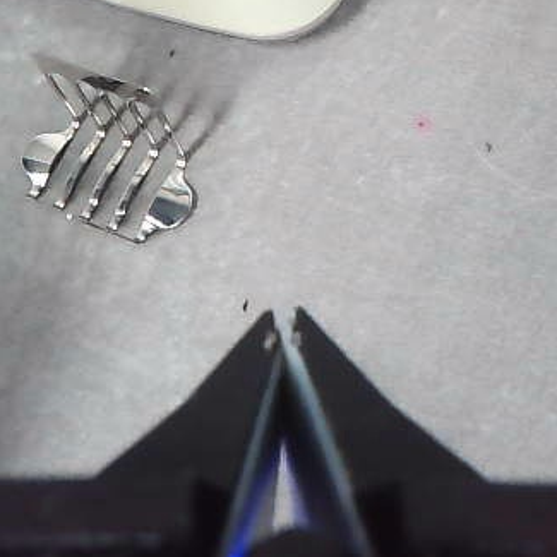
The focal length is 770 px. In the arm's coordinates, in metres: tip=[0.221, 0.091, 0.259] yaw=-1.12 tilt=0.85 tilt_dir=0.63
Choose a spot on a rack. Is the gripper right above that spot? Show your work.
Rack: pixel (108, 158)
Going straight down, the gripper lands at: (393, 497)
Error right in the image ≈ -0.153 m
Error up in the image ≈ 0.181 m
Image right, in the arm's axes = (cos(yaw), sin(yaw)) = (cos(-1.12), sin(-1.12)) = (0.436, -0.900)
Image up, in the arm's axes = (-sin(yaw), cos(yaw)) = (0.900, 0.436)
Move = error right × image right + error up × image up = -0.153 × (0.436, -0.900) + 0.181 × (0.900, 0.436) = (0.096, 0.217) m
Target = tip + move = (0.221, 0.091) + (0.096, 0.217) = (0.317, 0.308) m
Distance to move = √(0.096² + 0.217²) = 0.237 m
Lined up (within 0.02 m)? 0.237 ≥ 0.02, so no
